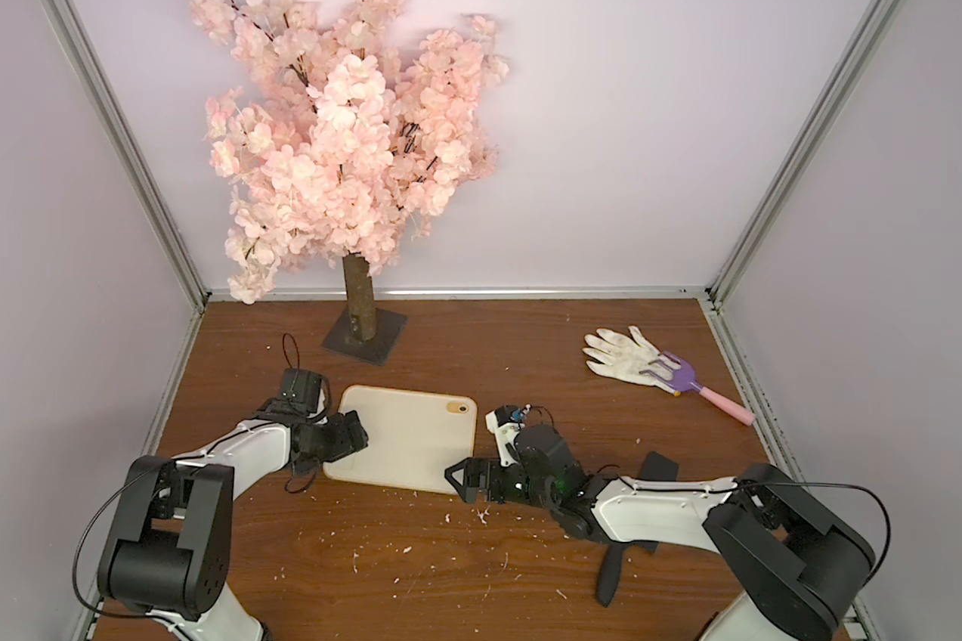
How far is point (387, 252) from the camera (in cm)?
90.2
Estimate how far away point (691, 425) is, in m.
1.023
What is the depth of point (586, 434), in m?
1.016
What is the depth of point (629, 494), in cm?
62.6
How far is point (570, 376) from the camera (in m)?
1.102
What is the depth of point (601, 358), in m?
1.114
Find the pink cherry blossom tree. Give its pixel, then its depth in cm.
(335, 179), 65.8 cm
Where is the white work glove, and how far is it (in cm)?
(612, 355), 112.2 cm
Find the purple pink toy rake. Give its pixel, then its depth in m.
(684, 379), 1.068 m
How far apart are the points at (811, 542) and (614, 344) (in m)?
0.682
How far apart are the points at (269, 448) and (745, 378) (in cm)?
97.0
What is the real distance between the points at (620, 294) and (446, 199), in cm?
63.4
